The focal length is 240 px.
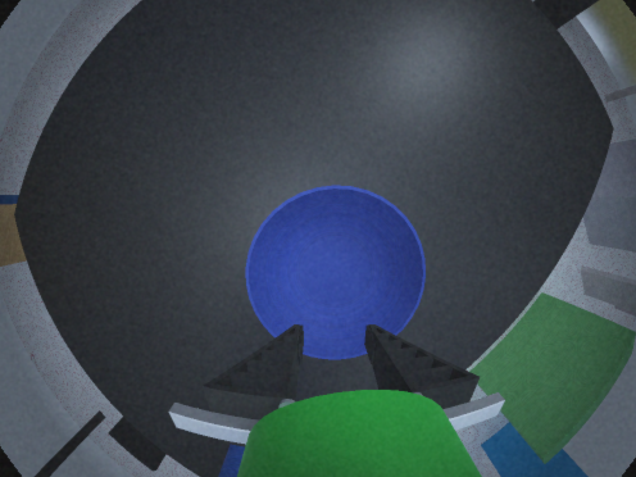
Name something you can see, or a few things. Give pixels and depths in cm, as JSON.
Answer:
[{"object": "bowl", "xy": [335, 269], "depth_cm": 25.4}]

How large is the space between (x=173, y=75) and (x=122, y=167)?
0.486 feet

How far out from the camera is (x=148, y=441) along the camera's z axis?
1.013 metres

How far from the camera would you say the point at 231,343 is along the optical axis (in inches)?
10.62

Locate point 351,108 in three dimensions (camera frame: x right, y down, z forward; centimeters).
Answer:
(3.8, -14.6, 23.9)

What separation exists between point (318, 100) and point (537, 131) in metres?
0.343

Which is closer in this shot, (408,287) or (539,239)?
(408,287)

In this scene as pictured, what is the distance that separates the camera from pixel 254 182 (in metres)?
0.249

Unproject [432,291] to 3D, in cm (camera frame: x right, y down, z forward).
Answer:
(13.8, 6.4, 25.9)

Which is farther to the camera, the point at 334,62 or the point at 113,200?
the point at 113,200

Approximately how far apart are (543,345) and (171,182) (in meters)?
1.624

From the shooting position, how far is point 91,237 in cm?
26.0

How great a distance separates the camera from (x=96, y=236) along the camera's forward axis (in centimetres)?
26.0

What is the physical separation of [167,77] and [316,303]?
0.365 m

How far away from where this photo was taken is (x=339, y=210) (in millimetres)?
234

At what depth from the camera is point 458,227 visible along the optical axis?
0.251 metres

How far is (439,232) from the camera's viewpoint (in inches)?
9.90
